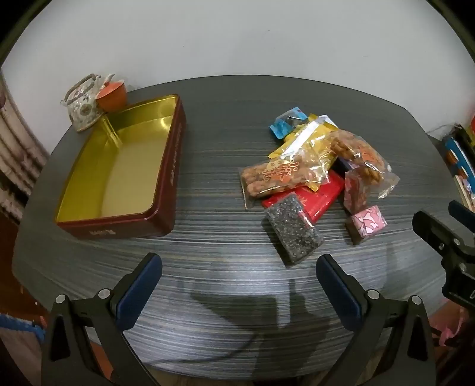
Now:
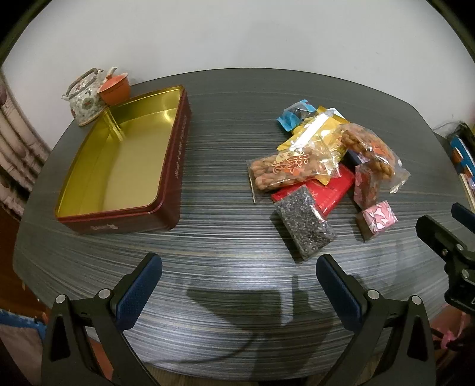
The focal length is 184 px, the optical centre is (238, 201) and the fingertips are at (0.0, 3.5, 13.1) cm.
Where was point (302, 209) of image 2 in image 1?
[291, 215]
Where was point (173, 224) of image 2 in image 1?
[168, 229]
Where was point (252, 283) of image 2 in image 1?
[245, 285]
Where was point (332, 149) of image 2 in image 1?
[322, 156]
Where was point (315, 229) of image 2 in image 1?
[304, 234]
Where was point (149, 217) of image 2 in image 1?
[146, 223]
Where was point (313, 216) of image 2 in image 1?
[301, 221]
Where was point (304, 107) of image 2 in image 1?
[295, 115]
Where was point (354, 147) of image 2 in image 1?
[343, 154]
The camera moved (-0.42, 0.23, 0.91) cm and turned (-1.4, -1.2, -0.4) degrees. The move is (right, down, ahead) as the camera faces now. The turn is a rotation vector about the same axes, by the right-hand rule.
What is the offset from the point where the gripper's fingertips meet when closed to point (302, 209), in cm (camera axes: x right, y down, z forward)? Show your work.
Match in image 1: (291, 215)
Lens distortion: small
Without the rotation = (291, 215) rotated by (1.4, 1.2, 0.4) degrees = (295, 211)
Disparity in x = 295 - 302 = -7 px, too small to triangulate
Depth by eye ≈ 15.8 cm
Right of the camera ≈ 5.8 cm
Down from the camera ≈ 0.8 cm
From the fingertips = (right, down, depth) - fingertips = (5.8, 0.8, 15.8) - (0.0, 3.5, 13.1) = (5.8, -2.7, 2.7) cm
Between the fingers? no
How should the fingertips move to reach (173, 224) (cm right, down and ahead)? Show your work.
Match in image 1: (168, 229)
Lens distortion: small
Without the rotation = (168, 229) rotated by (1.4, 1.2, 0.4) degrees = (172, 224)
Disparity in x = 172 - 173 = -1 px, too small to triangulate
Depth by eye ≈ 18.4 cm
Right of the camera ≈ -6.9 cm
Down from the camera ≈ 2.4 cm
From the fingertips = (right, down, depth) - fingertips = (-6.9, 2.4, 18.4) - (0.0, 3.5, 13.1) = (-6.9, -1.1, 5.3) cm
Between the fingers? no
